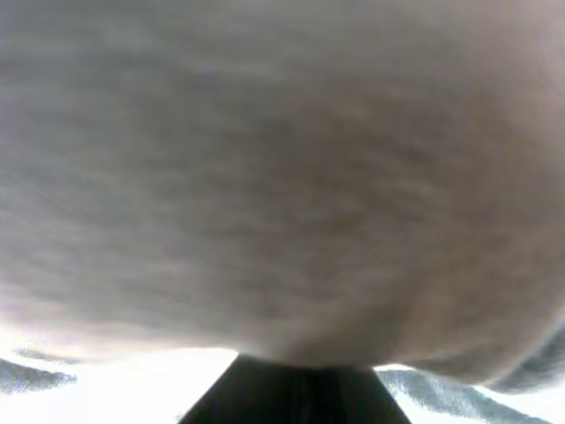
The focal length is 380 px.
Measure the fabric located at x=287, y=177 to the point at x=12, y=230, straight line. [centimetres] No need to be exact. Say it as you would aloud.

five centimetres

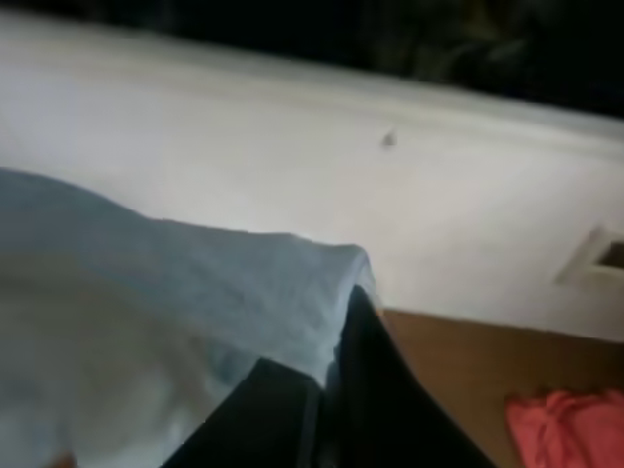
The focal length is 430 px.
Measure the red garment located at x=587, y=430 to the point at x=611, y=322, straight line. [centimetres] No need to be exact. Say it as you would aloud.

twenty-five centimetres

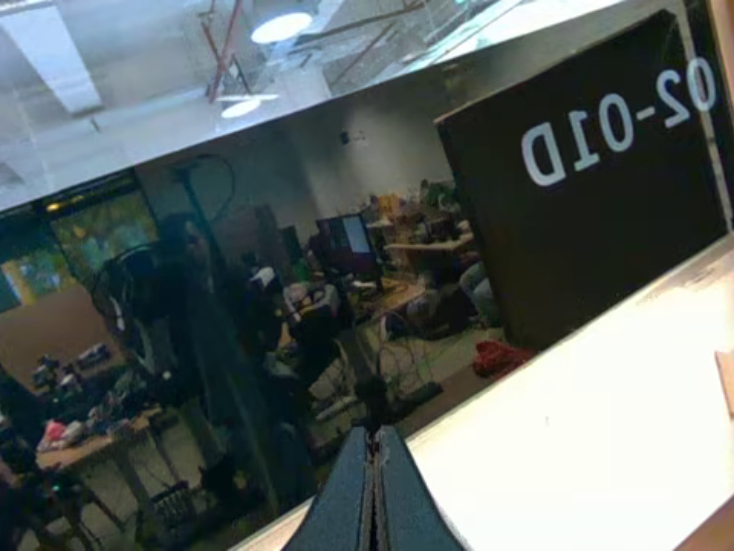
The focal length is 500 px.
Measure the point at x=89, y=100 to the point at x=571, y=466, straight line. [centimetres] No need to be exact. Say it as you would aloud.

seventy-six centimetres

